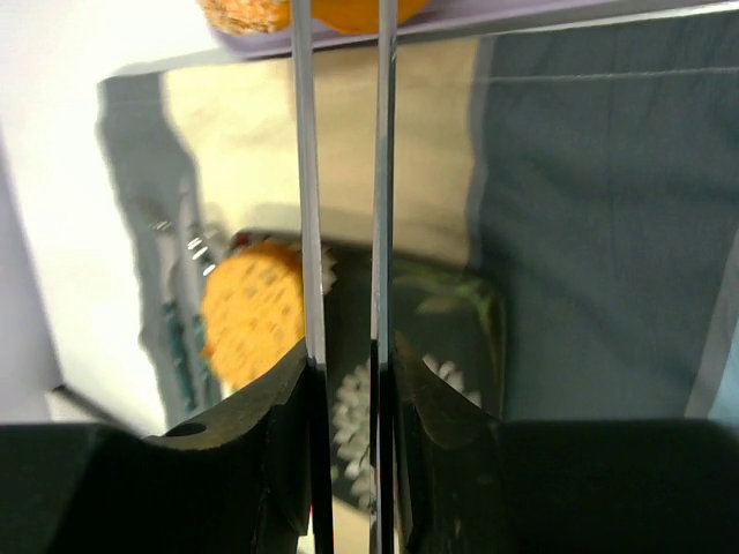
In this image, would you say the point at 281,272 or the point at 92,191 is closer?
the point at 281,272

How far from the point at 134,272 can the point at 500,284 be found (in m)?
0.36

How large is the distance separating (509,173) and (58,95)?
1.417 ft

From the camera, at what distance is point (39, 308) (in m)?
0.65

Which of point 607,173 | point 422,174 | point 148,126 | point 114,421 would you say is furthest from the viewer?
point 114,421

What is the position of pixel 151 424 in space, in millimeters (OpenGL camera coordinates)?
(-250, -163, -514)

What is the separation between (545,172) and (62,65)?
16.93 inches

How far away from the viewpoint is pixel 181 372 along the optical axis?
16.75 inches

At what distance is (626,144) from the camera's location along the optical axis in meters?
0.18

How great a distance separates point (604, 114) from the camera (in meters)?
0.18

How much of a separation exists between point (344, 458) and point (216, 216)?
201 millimetres

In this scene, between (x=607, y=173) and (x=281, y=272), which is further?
(x=281, y=272)

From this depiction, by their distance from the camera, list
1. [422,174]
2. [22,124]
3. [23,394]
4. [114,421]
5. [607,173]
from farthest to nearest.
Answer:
[23,394], [114,421], [22,124], [422,174], [607,173]

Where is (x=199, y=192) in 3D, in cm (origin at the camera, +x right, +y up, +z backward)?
(-13.1, 6.7, -34.5)

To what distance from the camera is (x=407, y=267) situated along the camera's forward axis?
240mm

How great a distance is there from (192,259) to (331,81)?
0.671 ft

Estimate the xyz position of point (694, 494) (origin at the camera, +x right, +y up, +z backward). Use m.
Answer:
(0.021, -0.014, -0.030)

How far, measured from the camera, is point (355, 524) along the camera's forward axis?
0.35 m

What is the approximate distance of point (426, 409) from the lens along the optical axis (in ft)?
0.27

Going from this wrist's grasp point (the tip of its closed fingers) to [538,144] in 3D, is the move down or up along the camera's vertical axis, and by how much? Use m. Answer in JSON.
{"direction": "up", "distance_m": 0.078}

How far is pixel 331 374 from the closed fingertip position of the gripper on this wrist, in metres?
0.17

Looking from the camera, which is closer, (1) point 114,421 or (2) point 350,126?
(2) point 350,126

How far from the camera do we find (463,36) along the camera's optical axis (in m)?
0.20

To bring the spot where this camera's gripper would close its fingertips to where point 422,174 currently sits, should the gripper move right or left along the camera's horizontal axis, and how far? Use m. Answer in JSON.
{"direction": "right", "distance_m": 0.031}

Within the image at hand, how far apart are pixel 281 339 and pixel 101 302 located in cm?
31.5

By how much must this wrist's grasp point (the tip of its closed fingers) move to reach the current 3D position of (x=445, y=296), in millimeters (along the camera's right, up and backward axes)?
(43, 11, -87)

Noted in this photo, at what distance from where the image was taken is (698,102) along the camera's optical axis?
0.16 m
